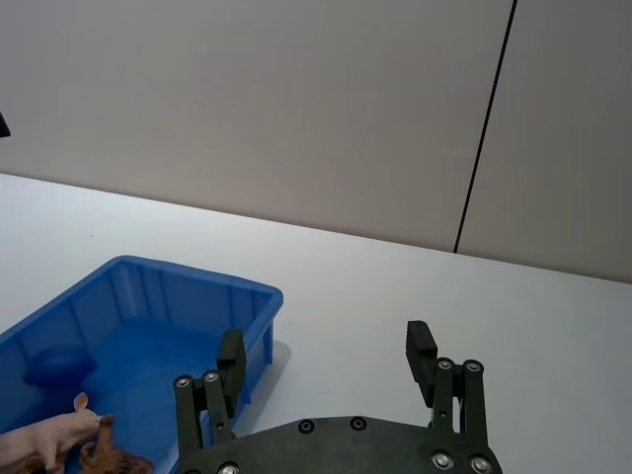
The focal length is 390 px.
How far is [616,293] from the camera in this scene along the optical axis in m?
0.462

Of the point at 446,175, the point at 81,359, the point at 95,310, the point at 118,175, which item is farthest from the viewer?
the point at 118,175

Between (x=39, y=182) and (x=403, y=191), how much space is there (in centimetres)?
62.5

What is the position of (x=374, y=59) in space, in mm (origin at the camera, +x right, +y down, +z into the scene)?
(72, -214, 466)

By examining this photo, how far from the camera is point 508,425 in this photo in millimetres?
316

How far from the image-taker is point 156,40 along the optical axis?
20.35 inches

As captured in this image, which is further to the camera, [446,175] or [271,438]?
[446,175]

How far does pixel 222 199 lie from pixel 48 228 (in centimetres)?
24.6

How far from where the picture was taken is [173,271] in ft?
1.192

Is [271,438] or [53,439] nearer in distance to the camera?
[271,438]

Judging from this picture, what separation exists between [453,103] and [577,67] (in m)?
0.125

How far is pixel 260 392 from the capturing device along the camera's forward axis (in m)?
0.333

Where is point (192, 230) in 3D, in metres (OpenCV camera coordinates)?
(-0.177, -0.010, 0.563)

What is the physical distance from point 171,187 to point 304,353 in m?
0.388

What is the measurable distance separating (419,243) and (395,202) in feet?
0.229

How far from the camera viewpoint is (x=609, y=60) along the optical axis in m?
0.394

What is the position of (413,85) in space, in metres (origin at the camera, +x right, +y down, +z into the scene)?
(0.118, -0.183, 0.465)

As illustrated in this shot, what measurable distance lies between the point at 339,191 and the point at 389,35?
206mm

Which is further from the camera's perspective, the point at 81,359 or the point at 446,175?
the point at 446,175

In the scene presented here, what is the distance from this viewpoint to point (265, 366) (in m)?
0.351

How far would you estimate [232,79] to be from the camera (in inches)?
20.28

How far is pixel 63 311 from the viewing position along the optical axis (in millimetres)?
319

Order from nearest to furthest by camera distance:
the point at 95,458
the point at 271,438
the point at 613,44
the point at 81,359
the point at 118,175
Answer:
the point at 271,438
the point at 95,458
the point at 81,359
the point at 613,44
the point at 118,175
